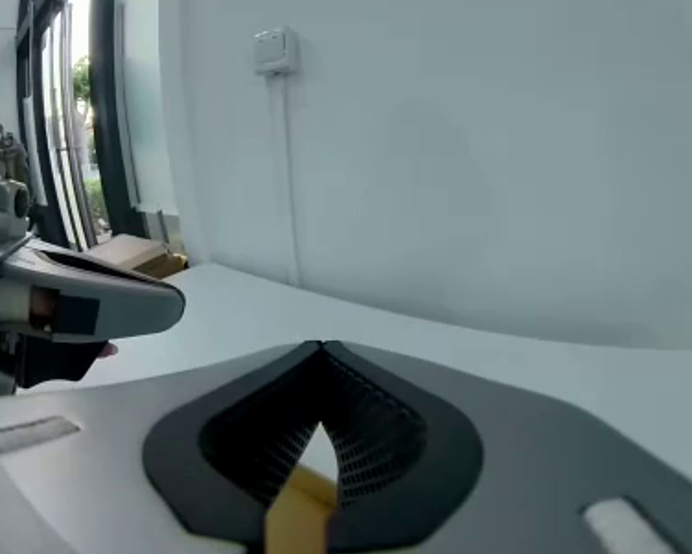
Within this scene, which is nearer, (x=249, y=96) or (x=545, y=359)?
(x=545, y=359)

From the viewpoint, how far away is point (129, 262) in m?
0.616

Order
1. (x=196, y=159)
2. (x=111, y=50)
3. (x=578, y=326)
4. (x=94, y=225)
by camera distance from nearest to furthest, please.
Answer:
(x=578, y=326), (x=196, y=159), (x=111, y=50), (x=94, y=225)

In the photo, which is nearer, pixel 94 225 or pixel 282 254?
pixel 282 254

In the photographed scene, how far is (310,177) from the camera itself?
527 millimetres

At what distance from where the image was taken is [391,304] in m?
0.586

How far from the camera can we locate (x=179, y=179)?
0.629m

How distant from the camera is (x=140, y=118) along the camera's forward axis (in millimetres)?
1033

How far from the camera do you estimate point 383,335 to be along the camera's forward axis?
46.2 cm

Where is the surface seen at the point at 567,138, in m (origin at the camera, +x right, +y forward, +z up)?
(0.355, 0.339, 0.195)

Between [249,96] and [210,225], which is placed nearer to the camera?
[249,96]

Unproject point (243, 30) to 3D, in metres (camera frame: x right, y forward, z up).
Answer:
(-0.213, 0.410, 0.503)

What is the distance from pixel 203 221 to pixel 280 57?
0.461 meters

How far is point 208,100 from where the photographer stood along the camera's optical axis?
51.4cm

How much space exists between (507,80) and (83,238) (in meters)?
2.754

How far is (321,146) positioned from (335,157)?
0.038 metres

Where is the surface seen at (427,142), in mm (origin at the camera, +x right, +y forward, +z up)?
(141, 420, 219)

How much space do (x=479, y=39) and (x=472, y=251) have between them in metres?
0.357

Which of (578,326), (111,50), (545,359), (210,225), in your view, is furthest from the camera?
(111,50)

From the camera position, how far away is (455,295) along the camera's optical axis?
52.8 cm

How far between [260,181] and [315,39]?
31.7cm

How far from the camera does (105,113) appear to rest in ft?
3.295

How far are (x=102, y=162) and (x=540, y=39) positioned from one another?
1.920 metres
